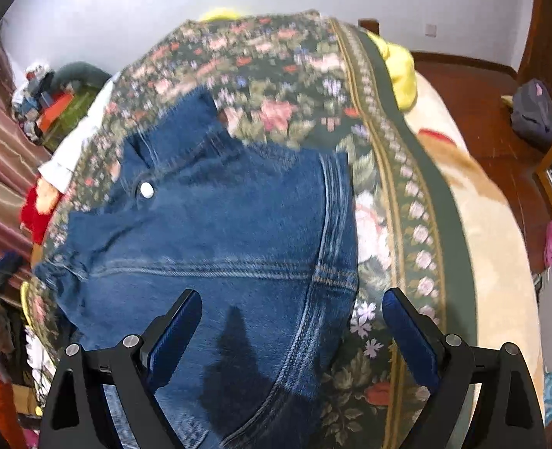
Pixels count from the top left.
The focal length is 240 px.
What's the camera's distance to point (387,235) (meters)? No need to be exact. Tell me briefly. The camera is separated from point (387,235) by 0.15 m.
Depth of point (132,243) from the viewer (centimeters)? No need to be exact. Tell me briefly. Seen from the camera, point (132,243) lies at a depth of 24 cm.
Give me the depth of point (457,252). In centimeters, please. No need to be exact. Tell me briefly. From the lens, point (457,252) is about 13 cm away.
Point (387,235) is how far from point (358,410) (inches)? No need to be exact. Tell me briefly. The distance separating point (358,410) and point (387,235) is roughly 5 in.
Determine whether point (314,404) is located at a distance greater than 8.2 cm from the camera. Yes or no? Yes
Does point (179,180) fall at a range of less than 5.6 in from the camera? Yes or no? No
